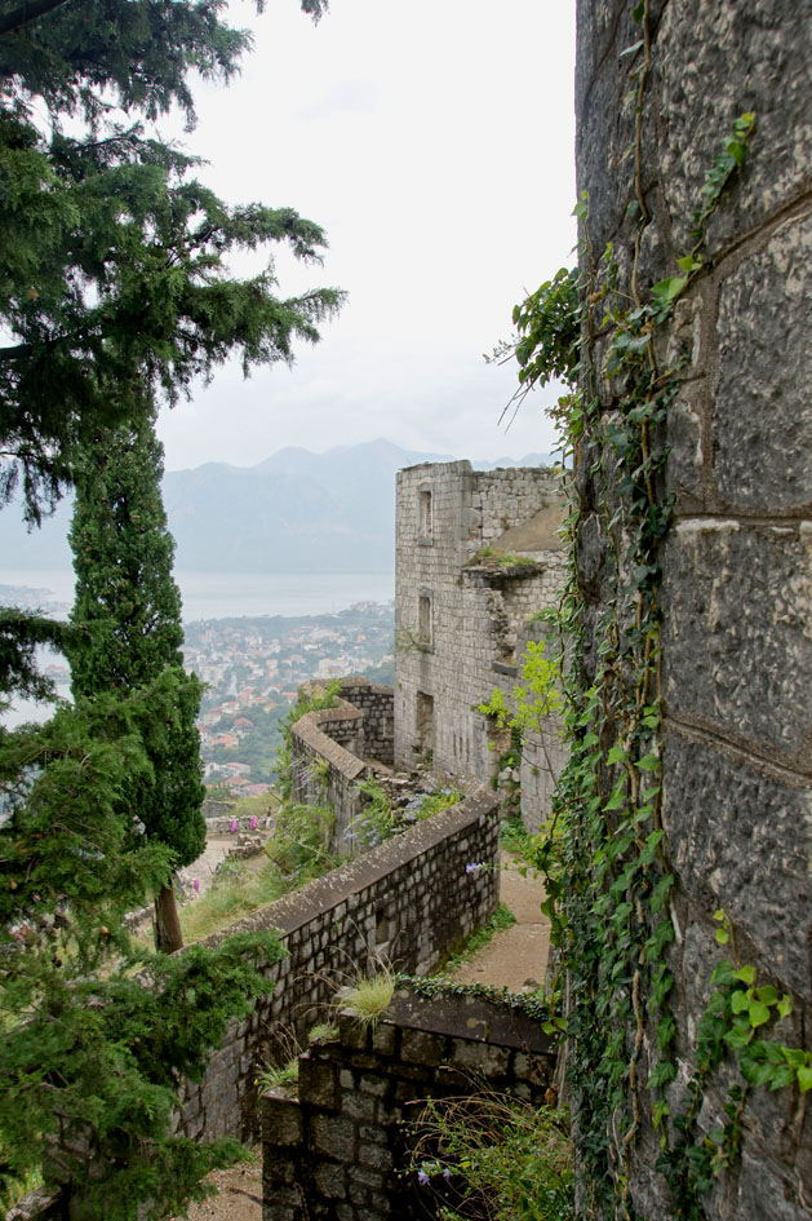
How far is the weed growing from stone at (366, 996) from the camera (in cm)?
392.4
